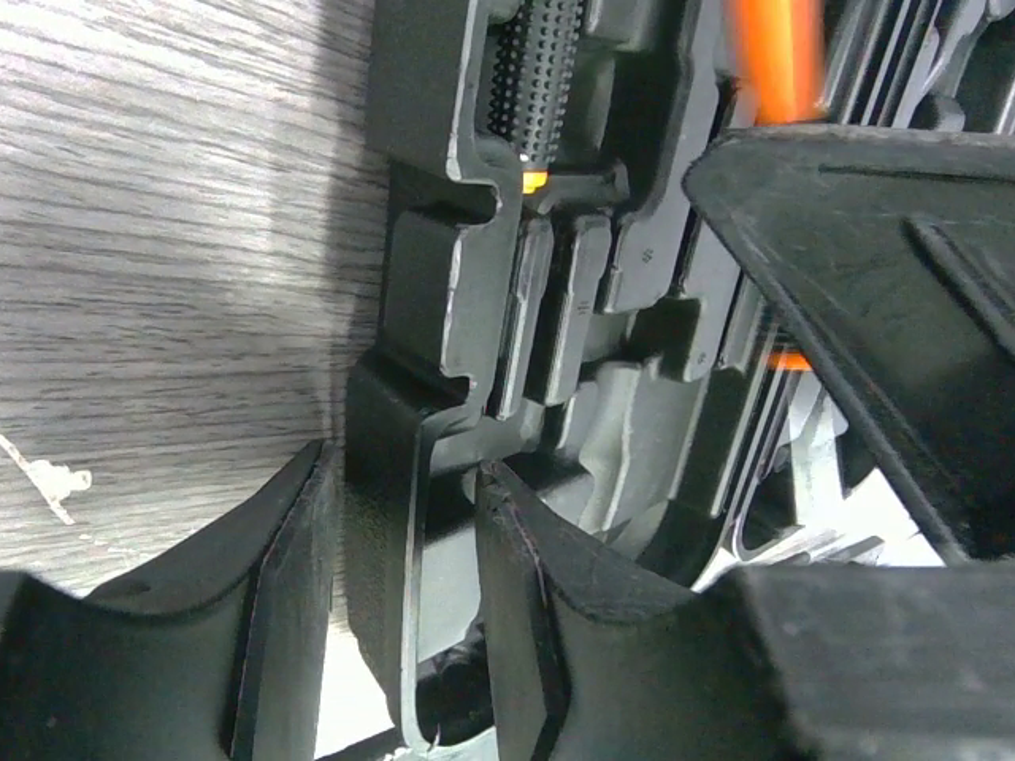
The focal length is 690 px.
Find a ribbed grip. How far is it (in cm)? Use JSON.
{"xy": [538, 40], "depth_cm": 11.2}
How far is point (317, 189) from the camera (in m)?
0.13
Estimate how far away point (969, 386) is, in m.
0.10
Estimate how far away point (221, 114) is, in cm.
11.1
